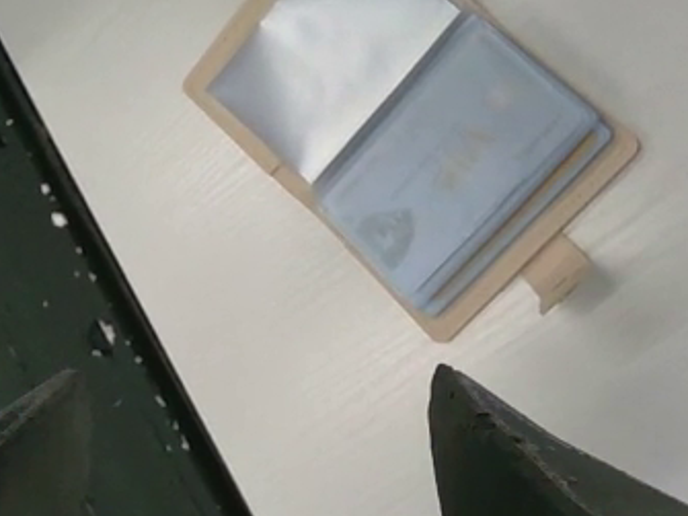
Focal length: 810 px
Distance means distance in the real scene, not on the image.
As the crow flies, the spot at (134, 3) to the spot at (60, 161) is 9.0 centimetres.
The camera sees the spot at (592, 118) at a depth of 29.2 centimetres.
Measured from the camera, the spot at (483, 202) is 30.3 centimetres away.
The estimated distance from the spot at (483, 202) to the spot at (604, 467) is 20.8 centimetres.
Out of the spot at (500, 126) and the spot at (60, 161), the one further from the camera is the spot at (60, 161).
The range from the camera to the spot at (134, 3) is 38.3 centimetres.
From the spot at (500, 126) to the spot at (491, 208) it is 3.0 centimetres.
